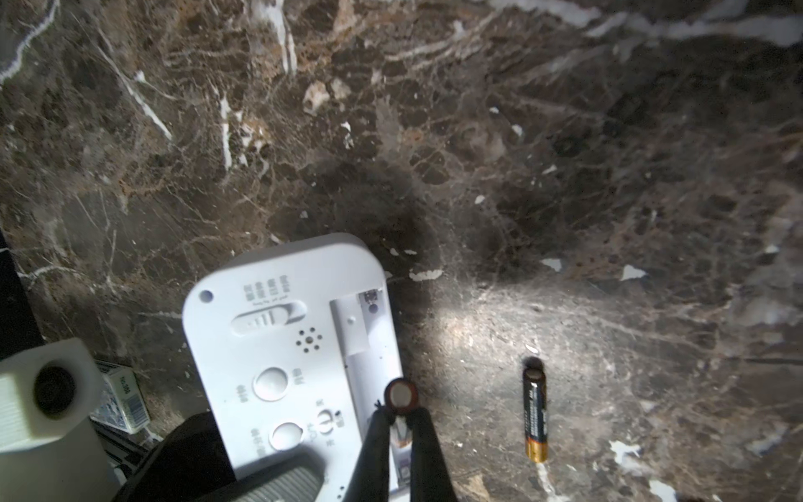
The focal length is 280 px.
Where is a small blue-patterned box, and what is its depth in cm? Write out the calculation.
Pixel: (124, 402)
Edge pixels: (119, 430), (125, 366)
Apparent span = √((125 - 119)² + (430 - 366)²) = 64 px
True span ≈ 7.4 cm
Distance from the camera = focal length · true span / apparent span = 280 · 7.4 / 64 = 32.4 cm
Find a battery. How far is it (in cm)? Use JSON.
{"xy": [402, 396], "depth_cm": 8.8}
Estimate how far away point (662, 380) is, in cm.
11.7
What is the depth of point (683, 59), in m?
0.092
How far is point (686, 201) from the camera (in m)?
0.101
